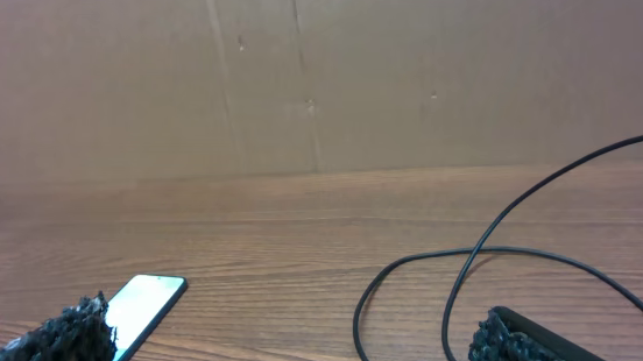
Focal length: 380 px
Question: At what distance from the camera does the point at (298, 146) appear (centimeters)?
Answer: Approximately 64.4cm

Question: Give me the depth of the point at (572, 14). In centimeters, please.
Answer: Approximately 48.5cm

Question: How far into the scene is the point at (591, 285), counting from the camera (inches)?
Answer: Approximately 13.4in

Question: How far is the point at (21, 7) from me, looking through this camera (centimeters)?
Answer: Approximately 65.4cm

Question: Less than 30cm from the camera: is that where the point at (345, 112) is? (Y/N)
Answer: N

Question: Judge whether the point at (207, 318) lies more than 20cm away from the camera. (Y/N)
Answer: Y

